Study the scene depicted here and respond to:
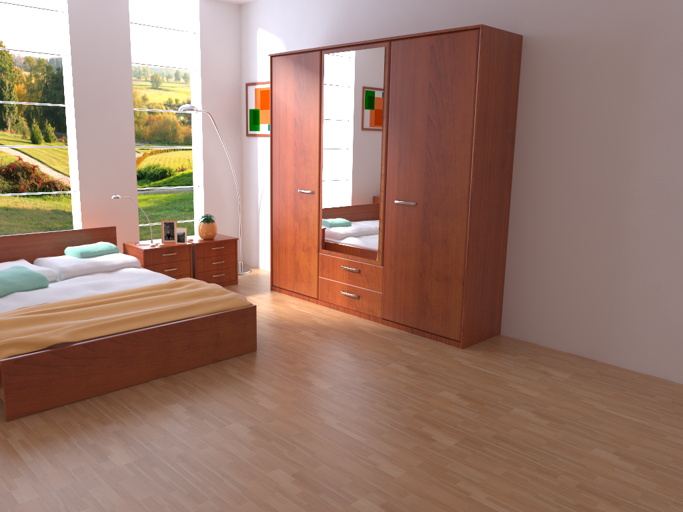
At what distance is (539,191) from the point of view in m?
3.81

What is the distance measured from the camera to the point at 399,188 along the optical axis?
4040 millimetres

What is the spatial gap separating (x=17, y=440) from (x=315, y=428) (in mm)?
1300

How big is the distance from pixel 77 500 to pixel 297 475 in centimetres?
82

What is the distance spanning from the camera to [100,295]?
364cm

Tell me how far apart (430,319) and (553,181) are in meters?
1.19

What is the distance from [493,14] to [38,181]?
527 cm

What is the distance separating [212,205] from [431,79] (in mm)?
2918

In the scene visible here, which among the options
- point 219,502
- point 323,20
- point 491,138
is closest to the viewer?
point 219,502

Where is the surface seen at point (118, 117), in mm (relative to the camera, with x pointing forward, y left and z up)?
(5117, 1930, 1197)

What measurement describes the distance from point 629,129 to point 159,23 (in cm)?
569

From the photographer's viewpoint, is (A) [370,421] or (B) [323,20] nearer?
(A) [370,421]

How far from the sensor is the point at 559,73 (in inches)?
143

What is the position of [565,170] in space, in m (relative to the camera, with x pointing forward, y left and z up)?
(3.67, -1.39, 0.53)

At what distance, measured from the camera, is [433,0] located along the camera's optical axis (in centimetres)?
421

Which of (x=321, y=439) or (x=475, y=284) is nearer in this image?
(x=321, y=439)

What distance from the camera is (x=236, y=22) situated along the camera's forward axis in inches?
228

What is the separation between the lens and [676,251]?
3.28 metres

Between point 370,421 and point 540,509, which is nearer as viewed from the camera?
point 540,509

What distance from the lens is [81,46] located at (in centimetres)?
481

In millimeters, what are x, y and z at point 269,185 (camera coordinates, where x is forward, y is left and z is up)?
(5810, 711, 698)

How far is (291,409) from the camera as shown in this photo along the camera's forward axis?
2920 mm

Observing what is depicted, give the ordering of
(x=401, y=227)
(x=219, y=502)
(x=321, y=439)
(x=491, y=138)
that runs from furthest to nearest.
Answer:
(x=401, y=227) > (x=491, y=138) > (x=321, y=439) > (x=219, y=502)
